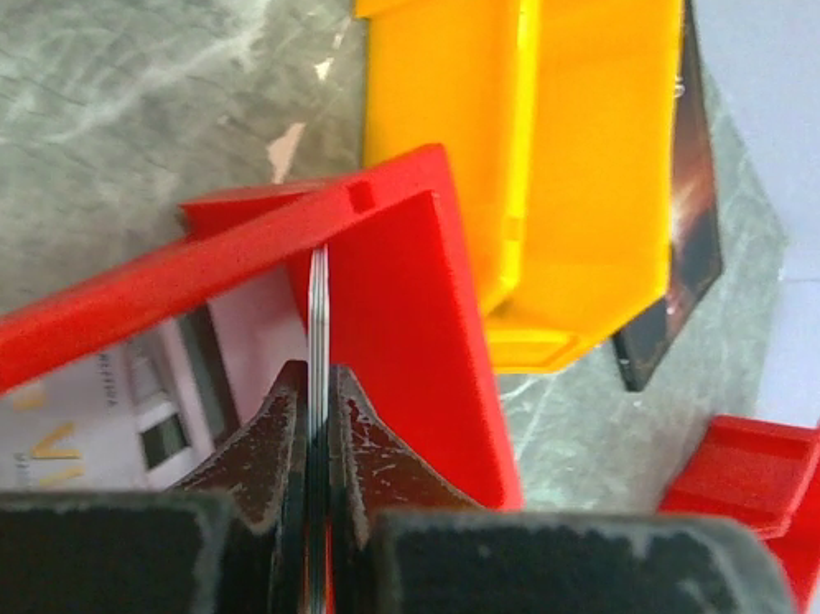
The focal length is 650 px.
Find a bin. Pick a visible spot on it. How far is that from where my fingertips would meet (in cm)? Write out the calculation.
Where the fingertips would meet: pixel (333, 380), depth: about 14.9 cm
Bin: pixel (524, 15), depth: about 19.0 cm
Ahead = object depth - fingertip depth = 19.0 - 14.9 = 4.1 cm
Right of the fingertips: about 5.7 cm
Down from the fingertips: about -10.3 cm
Straight-line distance = sqrt(ahead^2 + right^2 + down^2) = sqrt(4.1^2 + 5.7^2 + (-10.3)^2) = 12.5 cm
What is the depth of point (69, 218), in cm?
18.3
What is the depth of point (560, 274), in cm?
29.3
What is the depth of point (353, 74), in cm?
25.2
